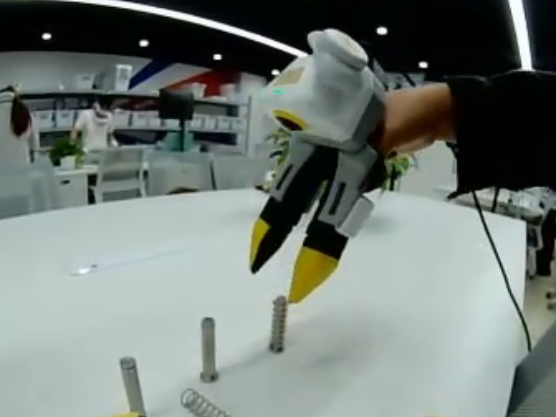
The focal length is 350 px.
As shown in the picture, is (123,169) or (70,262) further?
(123,169)

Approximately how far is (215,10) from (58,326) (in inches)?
184.93

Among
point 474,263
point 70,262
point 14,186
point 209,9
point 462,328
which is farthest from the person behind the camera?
point 209,9

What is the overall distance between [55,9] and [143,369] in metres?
5.223

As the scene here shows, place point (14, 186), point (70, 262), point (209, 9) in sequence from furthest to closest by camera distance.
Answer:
point (209, 9)
point (14, 186)
point (70, 262)

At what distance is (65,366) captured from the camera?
26.3cm

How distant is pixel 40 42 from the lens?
406.9cm

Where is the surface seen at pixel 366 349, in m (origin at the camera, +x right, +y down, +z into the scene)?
(0.094, 0.149, 0.342)

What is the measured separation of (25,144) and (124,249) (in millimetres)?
1976

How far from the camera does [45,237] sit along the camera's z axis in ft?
2.223

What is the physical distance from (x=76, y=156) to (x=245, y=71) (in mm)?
4193

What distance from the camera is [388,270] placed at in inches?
24.03

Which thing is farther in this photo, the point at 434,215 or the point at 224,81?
the point at 224,81

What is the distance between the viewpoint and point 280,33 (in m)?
4.881

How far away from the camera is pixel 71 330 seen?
12.92 inches

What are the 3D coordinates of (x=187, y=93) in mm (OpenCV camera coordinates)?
(-1112, -1450, 4111)

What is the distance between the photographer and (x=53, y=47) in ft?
14.070

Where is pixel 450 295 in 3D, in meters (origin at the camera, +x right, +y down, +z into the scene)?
(0.281, 0.134, 0.507)

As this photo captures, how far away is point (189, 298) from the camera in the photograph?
443 millimetres

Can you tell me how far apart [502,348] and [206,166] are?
8.992 feet

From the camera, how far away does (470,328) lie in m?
0.392

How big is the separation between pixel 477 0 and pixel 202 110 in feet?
15.537

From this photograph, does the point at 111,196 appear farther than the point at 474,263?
Yes
